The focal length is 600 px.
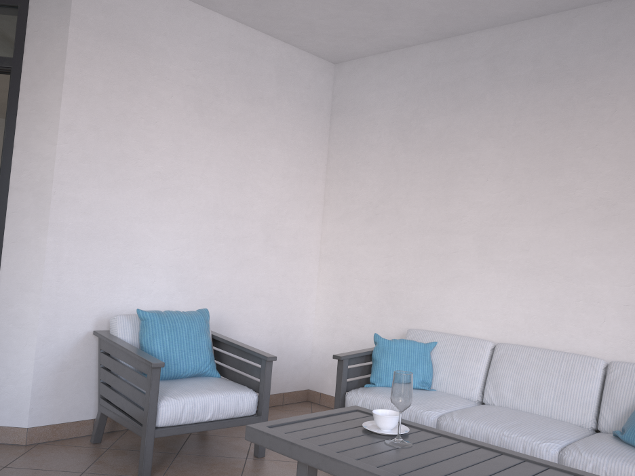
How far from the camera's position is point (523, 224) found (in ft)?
12.8

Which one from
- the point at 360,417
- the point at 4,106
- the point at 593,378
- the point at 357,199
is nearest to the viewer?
the point at 360,417

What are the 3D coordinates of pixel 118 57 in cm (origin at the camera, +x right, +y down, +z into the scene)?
(-125, -113, 377)

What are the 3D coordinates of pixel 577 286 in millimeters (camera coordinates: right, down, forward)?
(1575, 293, 3640)

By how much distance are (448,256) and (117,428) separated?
2.49 m

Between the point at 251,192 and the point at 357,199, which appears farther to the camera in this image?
the point at 357,199

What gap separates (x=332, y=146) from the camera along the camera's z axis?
515cm

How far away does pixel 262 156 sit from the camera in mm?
4654

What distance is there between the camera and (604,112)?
361 centimetres

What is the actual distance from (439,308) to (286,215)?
1430mm

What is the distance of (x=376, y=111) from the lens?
4.84 metres

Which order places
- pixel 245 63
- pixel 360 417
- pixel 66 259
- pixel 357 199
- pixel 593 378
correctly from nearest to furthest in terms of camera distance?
pixel 360 417 → pixel 593 378 → pixel 66 259 → pixel 245 63 → pixel 357 199

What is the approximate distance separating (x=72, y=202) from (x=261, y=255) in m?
1.53

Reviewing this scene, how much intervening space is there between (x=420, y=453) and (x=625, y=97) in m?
2.50

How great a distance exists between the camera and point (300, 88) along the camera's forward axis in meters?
4.93

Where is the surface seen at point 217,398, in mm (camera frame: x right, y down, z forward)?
(-558, 894, 3366)

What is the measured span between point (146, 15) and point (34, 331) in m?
2.09

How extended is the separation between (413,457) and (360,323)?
250 cm

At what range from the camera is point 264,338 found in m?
4.72

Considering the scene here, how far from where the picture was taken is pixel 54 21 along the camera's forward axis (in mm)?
3542

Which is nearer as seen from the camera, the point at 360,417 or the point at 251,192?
the point at 360,417

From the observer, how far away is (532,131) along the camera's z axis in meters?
3.92
